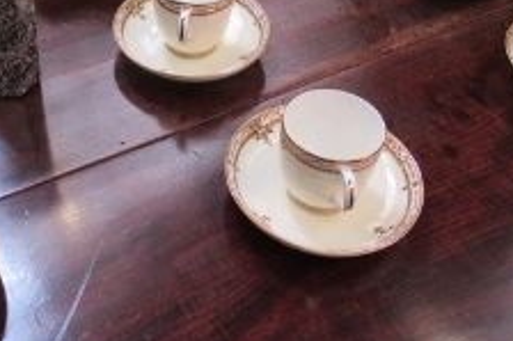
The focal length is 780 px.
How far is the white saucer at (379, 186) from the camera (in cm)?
67.7
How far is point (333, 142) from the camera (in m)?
0.664
